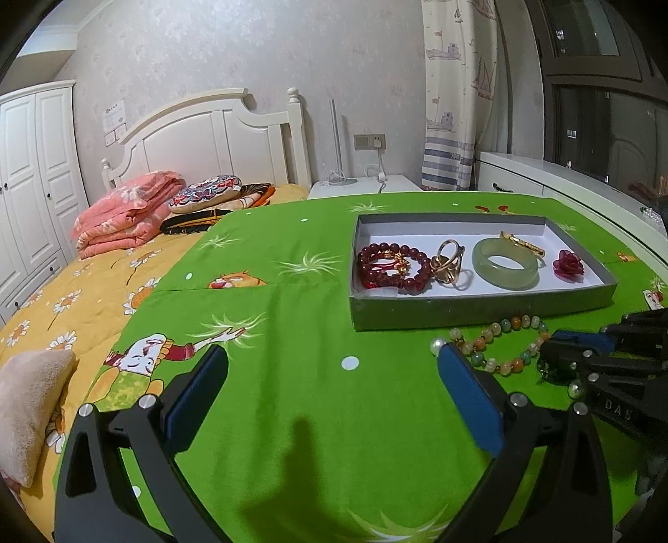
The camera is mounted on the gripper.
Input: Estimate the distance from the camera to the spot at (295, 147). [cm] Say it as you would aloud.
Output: One hundred twenty-seven centimetres.
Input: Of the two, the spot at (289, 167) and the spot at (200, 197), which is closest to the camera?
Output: The spot at (200, 197).
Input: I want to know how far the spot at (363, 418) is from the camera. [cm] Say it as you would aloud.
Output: Fourteen centimetres.
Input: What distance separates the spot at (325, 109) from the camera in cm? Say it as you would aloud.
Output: One hundred nineteen centimetres.
